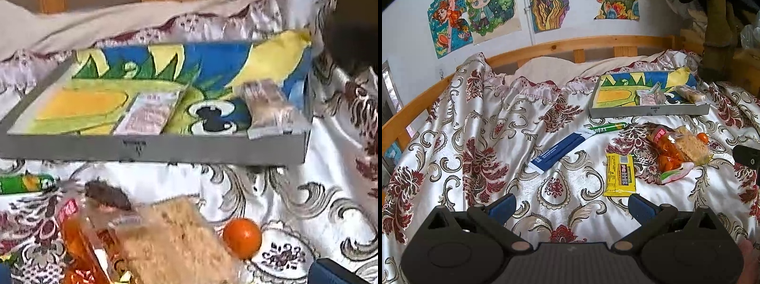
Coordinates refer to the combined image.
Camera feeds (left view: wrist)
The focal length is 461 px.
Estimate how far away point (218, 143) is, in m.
0.429
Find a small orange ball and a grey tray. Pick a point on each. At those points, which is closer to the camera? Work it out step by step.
Small orange ball: at (242, 236), depth ~ 35.5 cm
Grey tray: at (154, 149), depth ~ 45.2 cm
Compare the depths: 35.5 < 45.2
Closer to the camera: small orange ball
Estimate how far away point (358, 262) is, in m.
0.333
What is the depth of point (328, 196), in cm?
40.5
